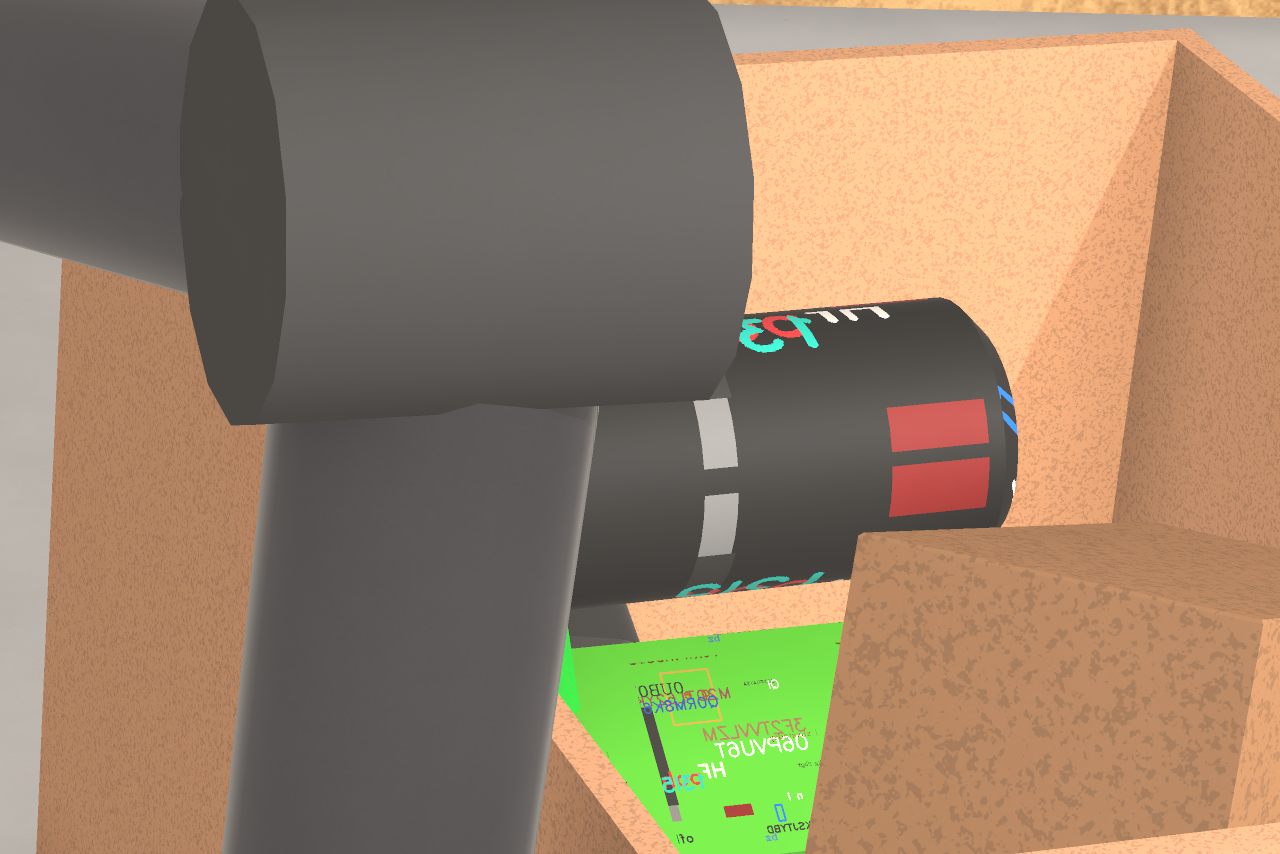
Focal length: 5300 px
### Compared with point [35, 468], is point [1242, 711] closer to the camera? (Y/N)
Y

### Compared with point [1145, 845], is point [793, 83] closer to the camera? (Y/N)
N

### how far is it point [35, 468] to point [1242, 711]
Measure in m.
0.59

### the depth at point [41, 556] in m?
1.53

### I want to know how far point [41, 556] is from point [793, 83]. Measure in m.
0.32

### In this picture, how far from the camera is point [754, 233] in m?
1.34

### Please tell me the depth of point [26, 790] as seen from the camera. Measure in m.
1.41

